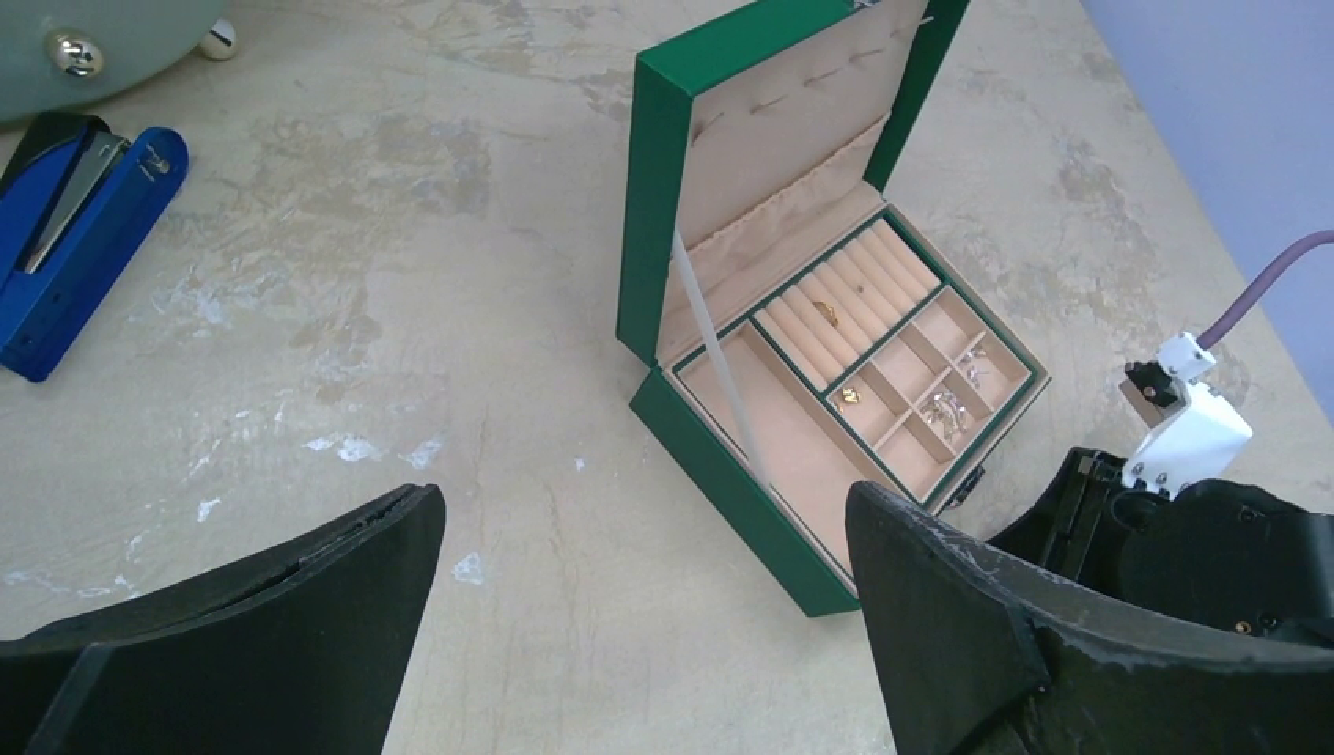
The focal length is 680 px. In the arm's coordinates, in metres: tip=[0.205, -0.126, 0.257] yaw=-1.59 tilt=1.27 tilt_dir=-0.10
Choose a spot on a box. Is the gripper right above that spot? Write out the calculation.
Box: pixel (864, 378)
Where the gripper would land: (536, 613)
Gap right in the picture ~ 0.188 m
Gap up in the picture ~ 0.144 m
Picture right, in the arm's axes = (cos(yaw), sin(yaw)) = (cos(-1.59), sin(-1.59)) = (-0.019, -1.000)
Picture up, in the arm's axes = (-sin(yaw), cos(yaw)) = (1.000, -0.019)
Move = gap right * picture right + gap up * picture up = 0.188 * (-0.019, -1.000) + 0.144 * (1.000, -0.019) = (0.140, -0.191) m
Target = tip + move = (0.205, -0.126) + (0.140, -0.191) = (0.345, -0.317) m
Distance to move = sqrt(0.140**2 + (-0.191)**2) = 0.237 m
Lined up (within 0.02 m)? 0.237 >= 0.02, so no
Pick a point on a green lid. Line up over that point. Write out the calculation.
Green lid: pixel (854, 66)
Where the gripper would land: (536, 613)
Gap right in the picture ~ 0.127 m
Gap up in the picture ~ 0.263 m
Picture right, in the arm's axes = (cos(yaw), sin(yaw)) = (cos(-1.59), sin(-1.59)) = (-0.019, -1.000)
Picture up, in the arm's axes = (-sin(yaw), cos(yaw)) = (1.000, -0.019)
Move = gap right * picture right + gap up * picture up = 0.127 * (-0.019, -1.000) + 0.263 * (1.000, -0.019) = (0.261, -0.132) m
Target = tip + move = (0.205, -0.126) + (0.261, -0.132) = (0.466, -0.258) m
Distance to move = sqrt(0.261**2 + (-0.132)**2) = 0.292 m
Already lined up (within 0.02 m)? 0.292 >= 0.02, so no
